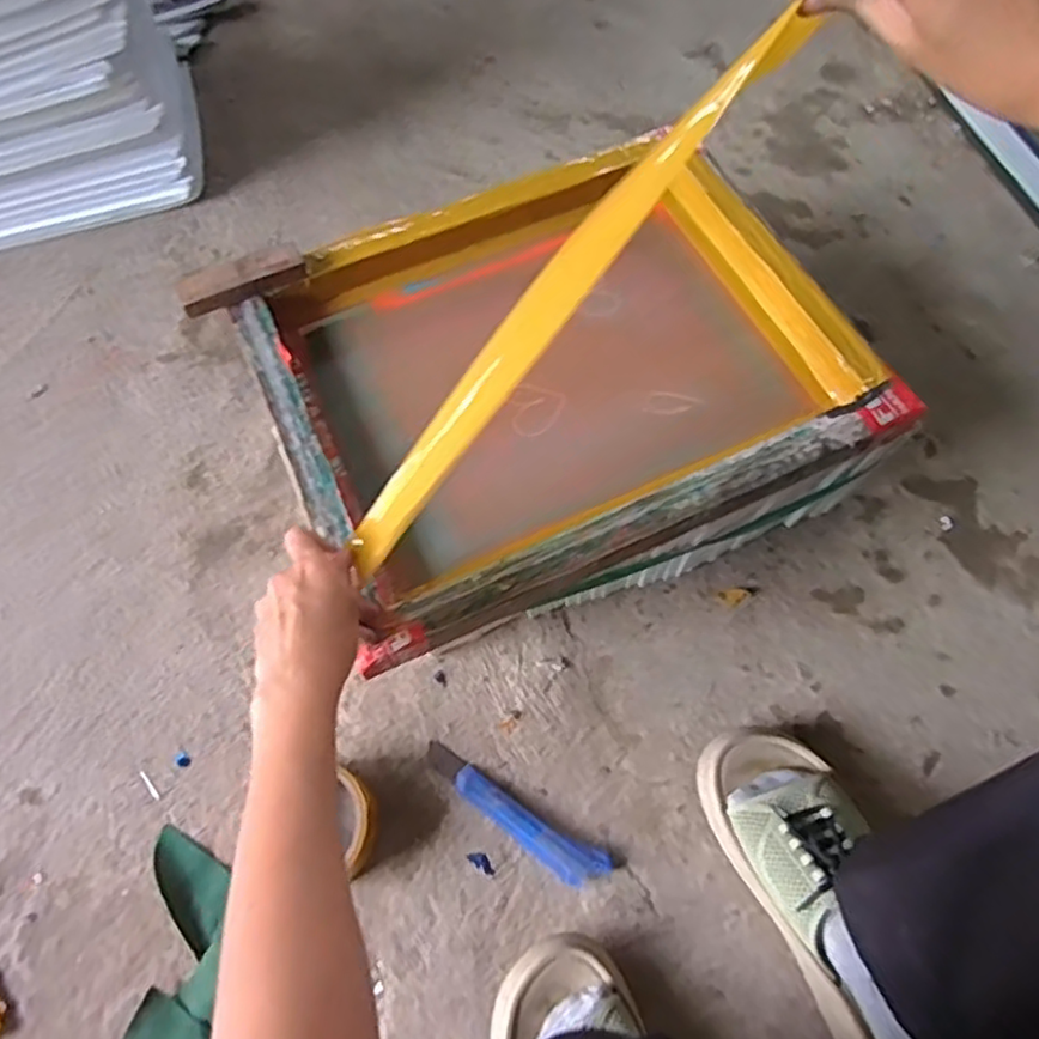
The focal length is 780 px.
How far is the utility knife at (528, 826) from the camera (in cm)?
61.4
